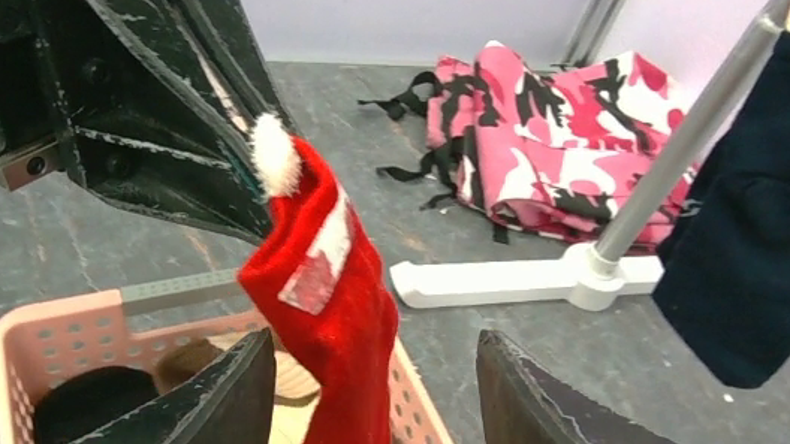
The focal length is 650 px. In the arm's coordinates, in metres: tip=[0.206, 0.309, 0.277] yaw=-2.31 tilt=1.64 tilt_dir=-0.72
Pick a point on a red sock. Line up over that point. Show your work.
Red sock: at (308, 278)
Going straight down, the gripper lands at: (375, 342)
Gap right in the image ≈ -0.019 m
Gap up in the image ≈ -0.001 m
Image right, in the arm's axes = (cos(yaw), sin(yaw)) = (cos(-2.31), sin(-2.31)) = (-0.674, -0.739)
Image up, in the arm's axes = (-sin(yaw), cos(yaw)) = (0.739, -0.674)
Move = gap right · image right + gap up · image up = -0.019 · (-0.674, -0.739) + (-0.001) · (0.739, -0.674) = (0.012, 0.015) m
New position = tip + move = (0.206, 0.309) + (0.012, 0.015) = (0.218, 0.324) m
Distance to move = √(0.012² + 0.015²) = 0.019 m
Lined up before moving (within 0.02 m)? 0.019 < 0.02, so yes
